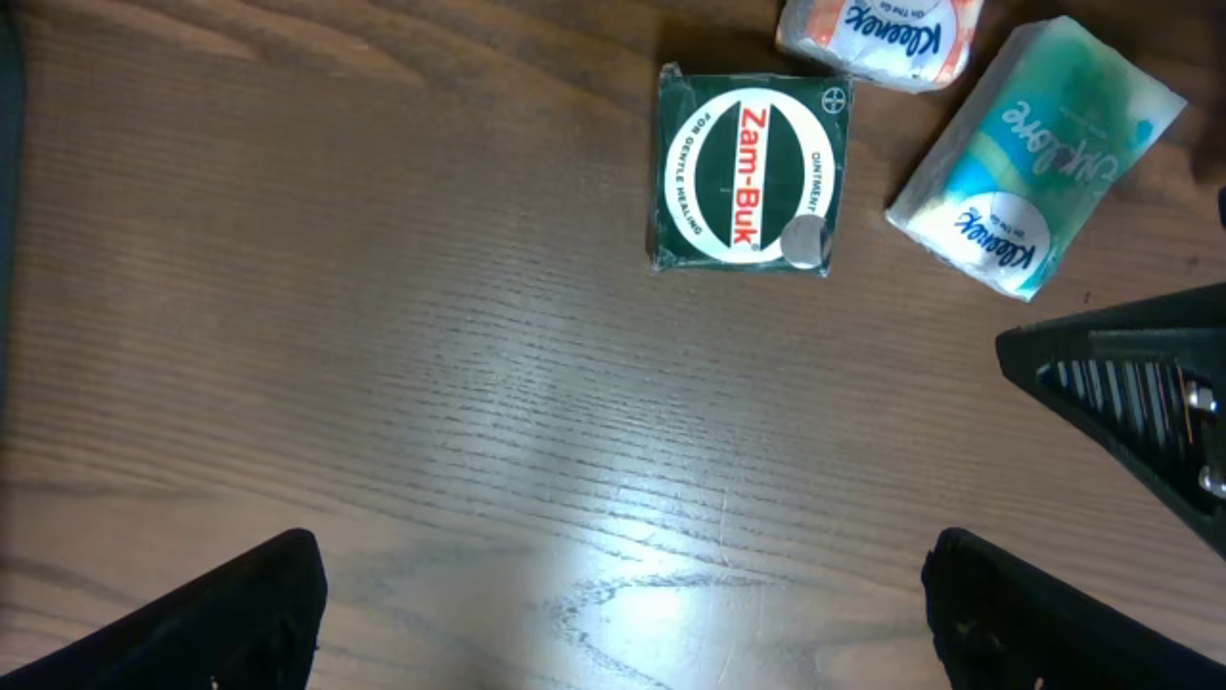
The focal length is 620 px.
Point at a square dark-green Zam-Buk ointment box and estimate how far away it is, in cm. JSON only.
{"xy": [751, 156], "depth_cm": 20.0}
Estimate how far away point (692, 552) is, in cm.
26.8
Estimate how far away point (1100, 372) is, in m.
0.152
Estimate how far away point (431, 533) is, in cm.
27.0
